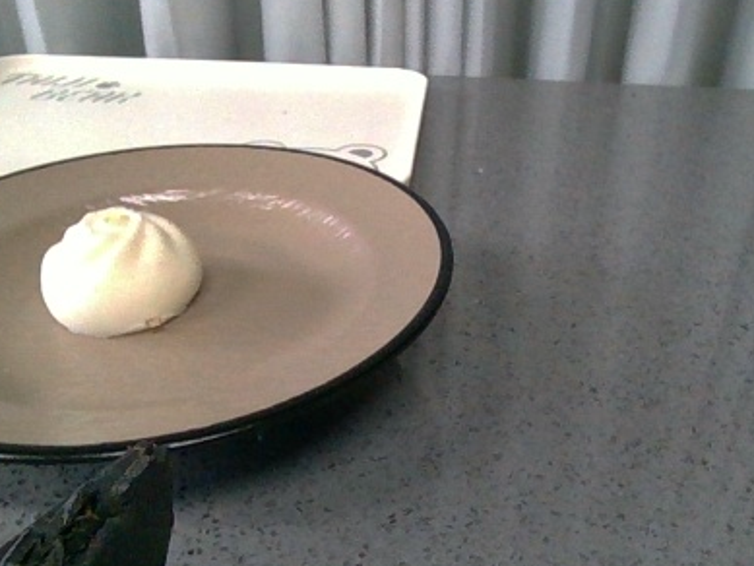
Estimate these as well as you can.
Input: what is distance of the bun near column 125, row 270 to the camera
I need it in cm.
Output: Roughly 27.4 cm.
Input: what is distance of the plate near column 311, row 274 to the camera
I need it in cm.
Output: Roughly 32.1 cm.
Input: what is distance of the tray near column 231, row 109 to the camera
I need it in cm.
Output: Roughly 60.4 cm.
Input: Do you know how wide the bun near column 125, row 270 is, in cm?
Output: roughly 5.7 cm
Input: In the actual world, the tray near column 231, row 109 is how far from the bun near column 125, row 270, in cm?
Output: I'd say 35.9 cm.
